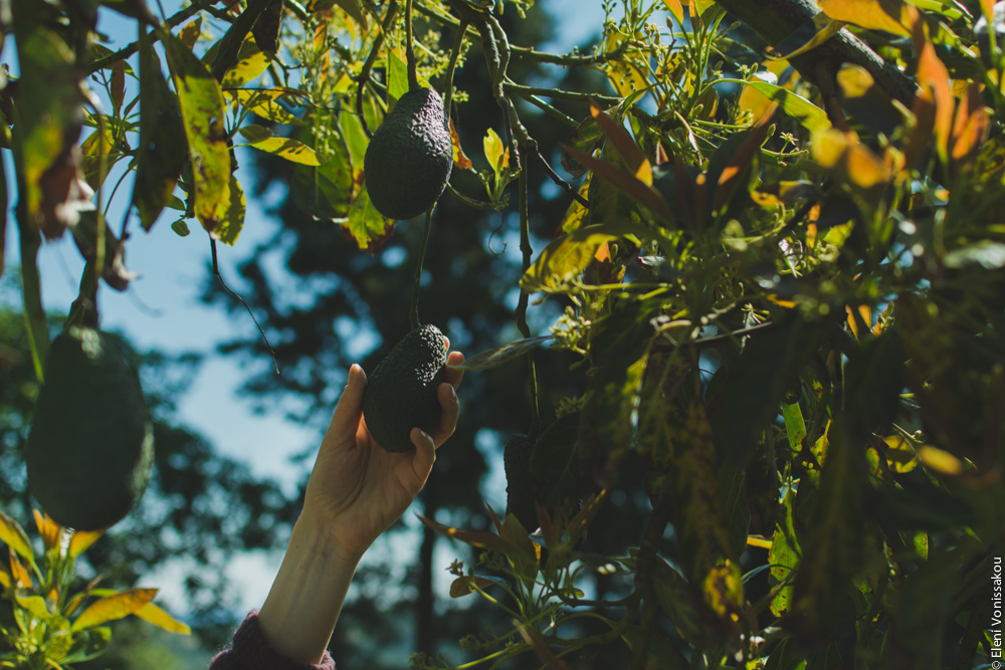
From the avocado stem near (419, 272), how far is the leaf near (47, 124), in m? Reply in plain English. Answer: The distance from the avocado stem near (419, 272) to the leaf near (47, 124) is 0.357m.
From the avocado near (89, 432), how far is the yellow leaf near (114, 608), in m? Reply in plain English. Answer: The distance from the avocado near (89, 432) to the yellow leaf near (114, 608) is 0.369m.
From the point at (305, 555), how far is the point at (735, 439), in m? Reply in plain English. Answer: The distance from the point at (305, 555) to the point at (735, 439) is 0.698m.
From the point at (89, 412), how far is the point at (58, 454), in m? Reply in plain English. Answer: The distance from the point at (89, 412) to the point at (58, 454) is 0.028m.
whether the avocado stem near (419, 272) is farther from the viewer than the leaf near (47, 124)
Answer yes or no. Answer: yes
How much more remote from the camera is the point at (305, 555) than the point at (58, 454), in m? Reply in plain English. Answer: From the viewpoint, the point at (305, 555) is farther than the point at (58, 454) by approximately 0.522m.
